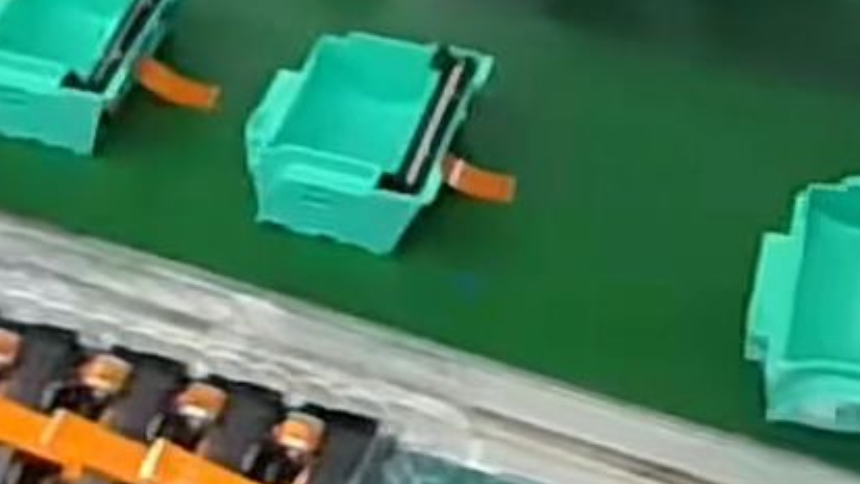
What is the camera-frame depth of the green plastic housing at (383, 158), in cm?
55.3
